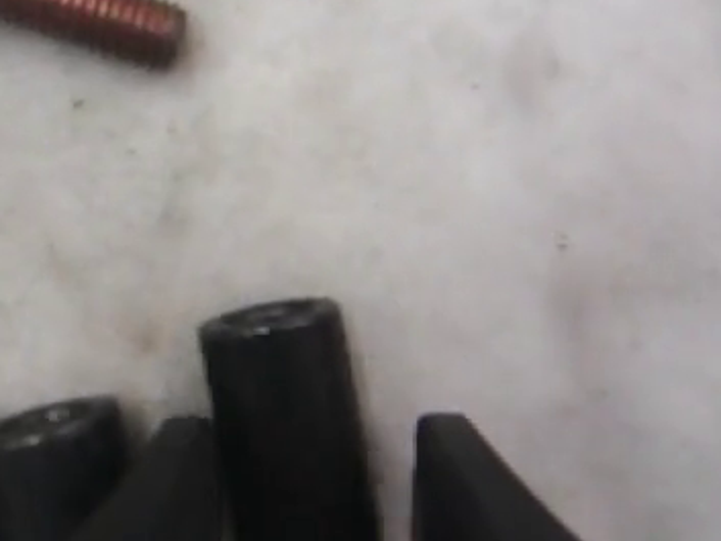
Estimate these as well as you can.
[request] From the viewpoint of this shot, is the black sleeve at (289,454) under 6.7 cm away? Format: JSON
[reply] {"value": false}
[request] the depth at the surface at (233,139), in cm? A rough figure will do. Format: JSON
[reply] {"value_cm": 13}
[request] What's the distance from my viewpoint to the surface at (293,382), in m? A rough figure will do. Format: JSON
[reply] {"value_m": 0.11}
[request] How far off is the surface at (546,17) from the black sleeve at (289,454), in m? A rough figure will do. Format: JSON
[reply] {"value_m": 0.07}
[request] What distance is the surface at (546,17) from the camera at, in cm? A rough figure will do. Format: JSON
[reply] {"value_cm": 13}
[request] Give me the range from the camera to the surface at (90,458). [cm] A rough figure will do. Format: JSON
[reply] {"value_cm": 11}
